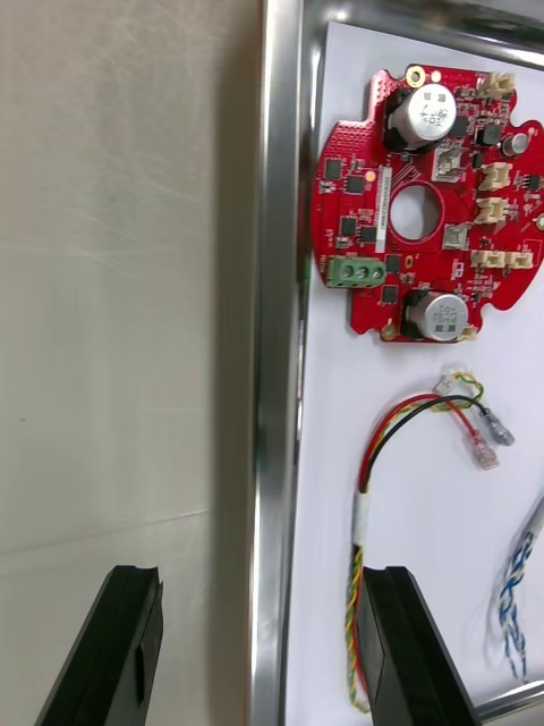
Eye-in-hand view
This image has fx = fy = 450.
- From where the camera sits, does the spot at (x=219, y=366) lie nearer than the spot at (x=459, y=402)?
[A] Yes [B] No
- A
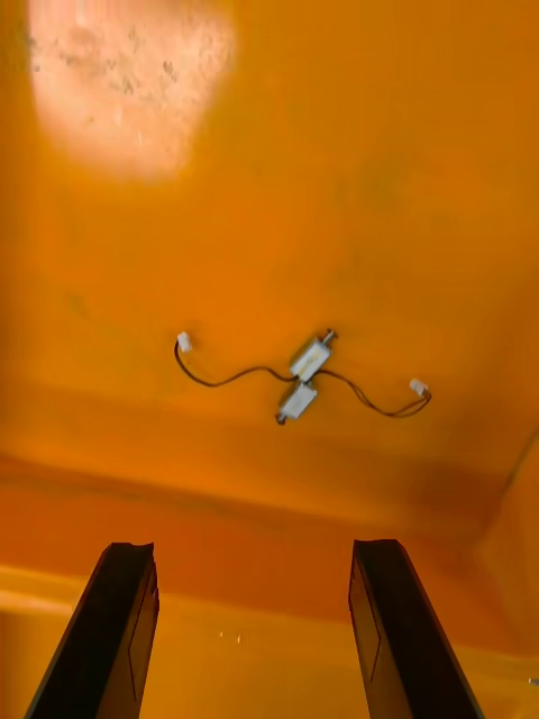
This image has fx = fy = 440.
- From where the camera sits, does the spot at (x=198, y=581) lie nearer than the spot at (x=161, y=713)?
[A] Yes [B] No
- A
